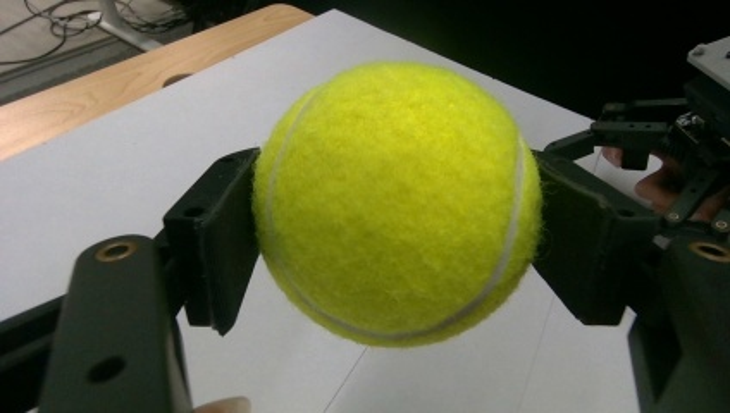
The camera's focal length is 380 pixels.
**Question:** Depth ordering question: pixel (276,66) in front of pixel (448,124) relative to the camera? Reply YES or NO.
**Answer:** NO

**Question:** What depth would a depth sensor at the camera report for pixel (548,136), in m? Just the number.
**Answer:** 0.411

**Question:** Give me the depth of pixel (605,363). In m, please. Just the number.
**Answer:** 0.245

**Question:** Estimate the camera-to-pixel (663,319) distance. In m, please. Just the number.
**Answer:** 0.068

